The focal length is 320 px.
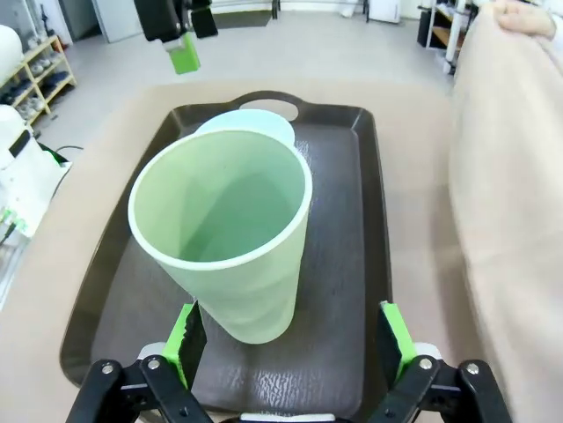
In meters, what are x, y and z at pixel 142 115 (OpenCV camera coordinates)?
(-0.237, -0.170, 0.473)

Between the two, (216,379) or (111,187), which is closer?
(216,379)

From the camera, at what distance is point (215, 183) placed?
19.2 cm

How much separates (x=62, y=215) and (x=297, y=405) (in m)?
0.37

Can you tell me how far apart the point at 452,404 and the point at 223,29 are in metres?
3.58

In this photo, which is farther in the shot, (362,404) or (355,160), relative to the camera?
(355,160)

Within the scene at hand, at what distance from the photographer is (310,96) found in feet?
1.51

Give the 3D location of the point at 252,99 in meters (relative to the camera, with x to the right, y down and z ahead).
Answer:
(-0.048, -0.175, 0.442)

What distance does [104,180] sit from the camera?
0.39 metres

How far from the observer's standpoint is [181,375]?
0.314ft

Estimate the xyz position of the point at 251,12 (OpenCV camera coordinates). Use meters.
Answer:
(-0.403, -2.407, 3.183)

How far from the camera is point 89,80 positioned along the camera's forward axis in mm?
2517

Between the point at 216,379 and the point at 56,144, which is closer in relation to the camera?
the point at 216,379

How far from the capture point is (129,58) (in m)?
2.70

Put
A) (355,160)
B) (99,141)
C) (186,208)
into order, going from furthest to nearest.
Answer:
(99,141) > (355,160) > (186,208)

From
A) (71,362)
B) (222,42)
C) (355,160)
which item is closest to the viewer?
(71,362)

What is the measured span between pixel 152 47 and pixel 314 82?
123.71 inches

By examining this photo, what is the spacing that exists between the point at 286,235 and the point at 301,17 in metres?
3.60

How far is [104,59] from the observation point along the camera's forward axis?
2.82 meters

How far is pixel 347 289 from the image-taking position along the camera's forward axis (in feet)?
0.89

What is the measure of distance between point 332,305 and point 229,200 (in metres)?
0.13

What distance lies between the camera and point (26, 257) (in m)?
0.32

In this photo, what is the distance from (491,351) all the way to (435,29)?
285.7cm
